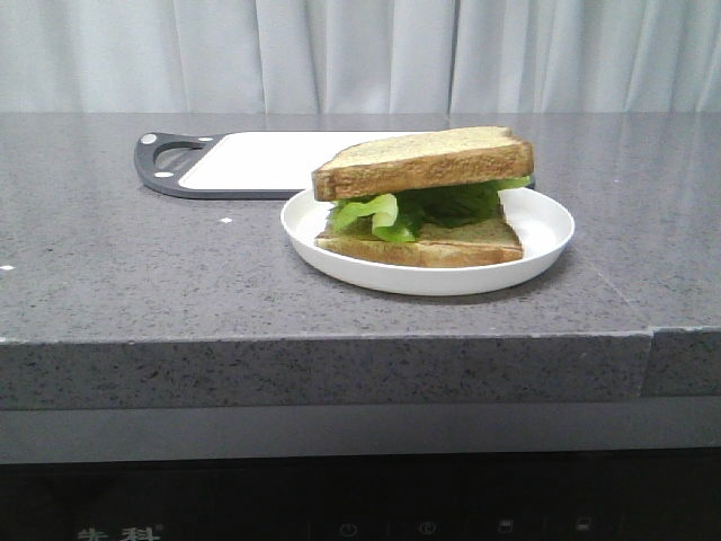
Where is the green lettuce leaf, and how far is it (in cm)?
(480, 205), 34.0 cm
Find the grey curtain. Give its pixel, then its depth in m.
(58, 56), 0.816 m
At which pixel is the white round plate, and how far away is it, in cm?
(541, 221), 37.6 cm
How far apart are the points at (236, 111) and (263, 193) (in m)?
0.446
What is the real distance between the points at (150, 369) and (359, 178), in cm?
14.2
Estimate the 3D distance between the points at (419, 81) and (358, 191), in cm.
58.8
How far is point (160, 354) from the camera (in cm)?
26.2
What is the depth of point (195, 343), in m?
0.260
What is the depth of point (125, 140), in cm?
86.7
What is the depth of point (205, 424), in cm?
30.2
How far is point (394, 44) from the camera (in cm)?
81.8
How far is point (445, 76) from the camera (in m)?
0.832
